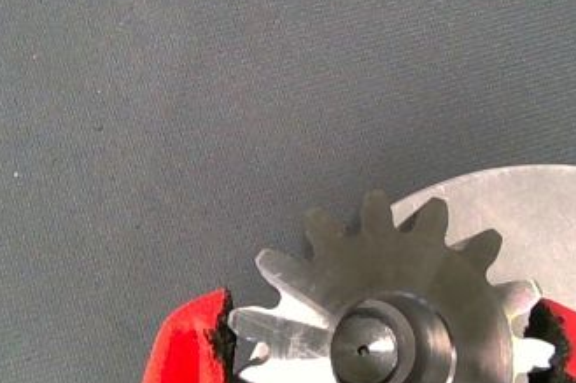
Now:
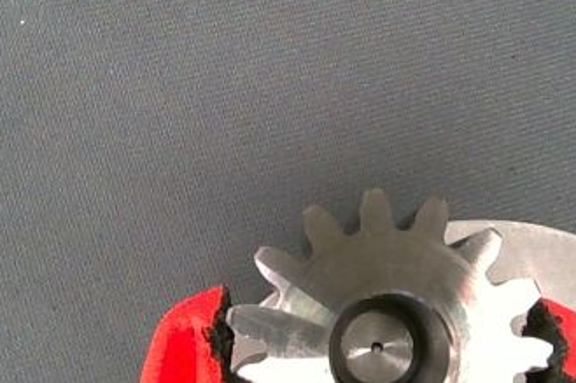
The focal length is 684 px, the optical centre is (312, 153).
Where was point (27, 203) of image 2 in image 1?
[211, 137]
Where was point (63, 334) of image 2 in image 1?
[248, 251]
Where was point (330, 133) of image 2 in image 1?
[476, 74]
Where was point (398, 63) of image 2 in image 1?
[536, 10]
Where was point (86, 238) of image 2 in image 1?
[264, 167]
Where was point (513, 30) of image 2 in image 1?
out of view
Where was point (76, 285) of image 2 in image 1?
[257, 208]
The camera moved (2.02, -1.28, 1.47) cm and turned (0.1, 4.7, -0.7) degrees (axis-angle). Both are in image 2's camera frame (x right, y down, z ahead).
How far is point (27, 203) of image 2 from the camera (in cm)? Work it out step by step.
Match in image 1: (211, 137)
Lens distortion: small
With the camera's turn undone = (211, 137) rotated by (-0.1, -4.7, 0.7) degrees = (153, 136)
Parallax in x = 153 − 27 = 126 px
Pixels from centre = 153 − 312 = -159 px
Depth = (focal length × move right − pixels from centre × move ahead) ÷ parallax = (684 × 2.02 − (-159) × 1.47) ÷ 126 = (1381.68 − (-233.73)) ÷ 126 = 1615.41 ÷ 126 = 12.8 cm
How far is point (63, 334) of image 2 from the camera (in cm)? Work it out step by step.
Match in image 1: (248, 251)
Lens distortion: small
With the camera's turn undone = (248, 251) rotated by (-0.1, -4.7, 0.7) degrees = (190, 252)
Parallax in x = 190 − 63 = 127 px
Pixels from centre = 190 − 312 = -122 px
Depth = (focal length × move right − pixels from centre × move ahead) ÷ parallax = (684 × 2.02 − (-122) × 1.47) ÷ 127 = (1381.68 − (-179.34)) ÷ 127 = 1561.02 ÷ 127 = 12.3 cm
